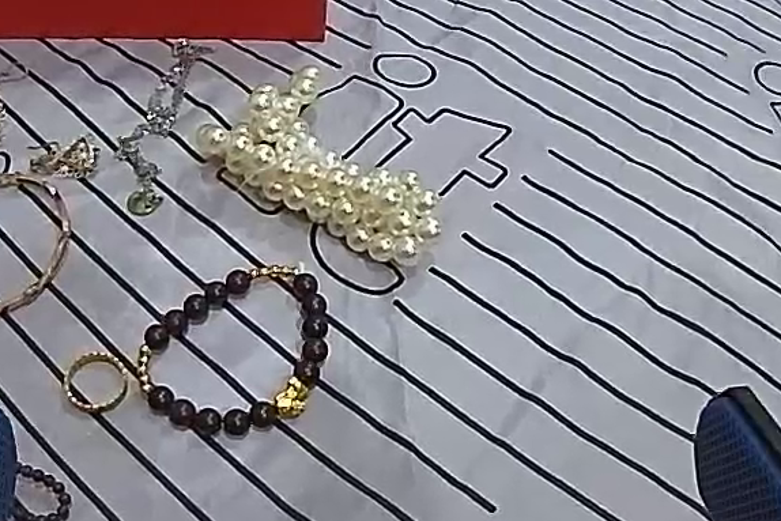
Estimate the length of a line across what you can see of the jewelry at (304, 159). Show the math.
Physical size ≈ 7.9 cm
Edges: (249, 101), (402, 263)
Apparent size = sqrt((402 - 249)^2 + (263 - 101)^2) = 223 px
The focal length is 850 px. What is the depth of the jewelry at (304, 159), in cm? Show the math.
Depth = focal length * physical size / apparent size = 850 * 7.9 / 223 = 30.1 cm
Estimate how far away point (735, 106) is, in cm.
34.0
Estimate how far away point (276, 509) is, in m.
0.22
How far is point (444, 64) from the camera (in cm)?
35.2
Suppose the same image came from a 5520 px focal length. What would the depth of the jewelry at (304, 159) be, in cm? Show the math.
Depth = focal length * physical size / apparent size = 5520 * 7.9 / 223 = 195.6 cm
